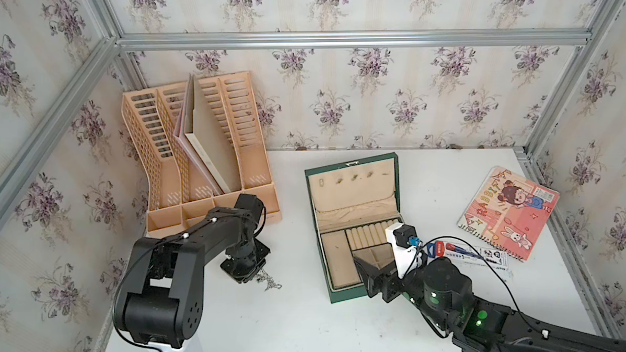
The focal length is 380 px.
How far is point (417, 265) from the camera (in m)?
0.70
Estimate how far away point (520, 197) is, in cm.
110.1
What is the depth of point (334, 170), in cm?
91.0
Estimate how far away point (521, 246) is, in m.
1.00
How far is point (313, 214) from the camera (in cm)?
98.7
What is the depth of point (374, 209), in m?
1.00
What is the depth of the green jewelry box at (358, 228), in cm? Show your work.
Physical size ≈ 21.9 cm
Endpoints: (317, 236), (400, 220)
Size in pixels = √((400 - 317)² + (236 - 220)²) = 85 px
Distance = focal length · physical size / size in pixels = 380 · 21.9 / 85 = 97.9 cm
